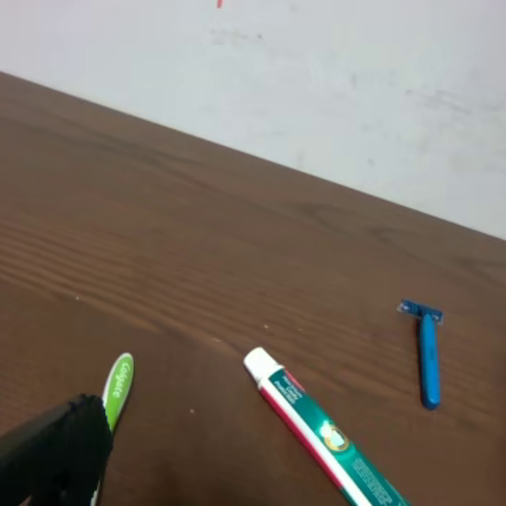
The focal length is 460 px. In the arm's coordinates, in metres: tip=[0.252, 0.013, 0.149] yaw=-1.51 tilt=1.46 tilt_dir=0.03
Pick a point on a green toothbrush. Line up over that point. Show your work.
Green toothbrush: at (118, 384)
Going straight down, the gripper lands: below the image
Gap right in the image: about -0.069 m
Gap up in the image: about 0.116 m
Image right, in the arm's axes = (cos(yaw), sin(yaw)) = (cos(-1.51), sin(-1.51)) = (0.061, -0.998)
Image up, in the arm's axes = (-sin(yaw), cos(yaw)) = (0.998, 0.061)
Move = gap right * image right + gap up * image up = -0.069 * (0.061, -0.998) + 0.116 * (0.998, 0.061) = (0.112, 0.076) m
New position = tip + move = (0.252, 0.013) + (0.112, 0.076) = (0.364, 0.089) m
Length of the move = sqrt(0.112^2 + 0.076^2) = 0.135 m
Lined up to begin with (within 0.02 m)? 0.135 >= 0.02, so no
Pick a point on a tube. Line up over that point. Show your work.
Tube: at (353, 472)
Going straight down, the gripper lands: below the image
Gap right in the image: about 0.069 m
Gap up in the image: about 0.086 m
Image right, in the arm's axes = (cos(yaw), sin(yaw)) = (cos(-1.51), sin(-1.51)) = (0.061, -0.998)
Image up, in the arm's axes = (-sin(yaw), cos(yaw)) = (0.998, 0.061)
Move = gap right * image right + gap up * image up = 0.069 * (0.061, -0.998) + 0.086 * (0.998, 0.061) = (0.090, -0.064) m
New position = tip + move = (0.252, 0.013) + (0.090, -0.064) = (0.342, -0.051) m
Length of the move = sqrt(0.090^2 + (-0.064)^2) = 0.110 m
Lined up to begin with (within 0.02 m)? 0.110 >= 0.02, so no
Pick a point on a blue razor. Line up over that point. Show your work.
Blue razor: at (425, 314)
Going straight down, the gripper lands: below the image
Gap right in the image: about 0.149 m
Gap up in the image: about 0.251 m
Image right, in the arm's axes = (cos(yaw), sin(yaw)) = (cos(-1.51), sin(-1.51)) = (0.061, -0.998)
Image up, in the arm's axes = (-sin(yaw), cos(yaw)) = (0.998, 0.061)
Move = gap right * image right + gap up * image up = 0.149 * (0.061, -0.998) + 0.251 * (0.998, 0.061) = (0.260, -0.133) m
New position = tip + move = (0.252, 0.013) + (0.260, -0.133) = (0.512, -0.120) m
Length of the move = sqrt(0.260^2 + (-0.133)^2) = 0.292 m
Lined up to begin with (within 0.02 m)? 0.292 >= 0.02, so no
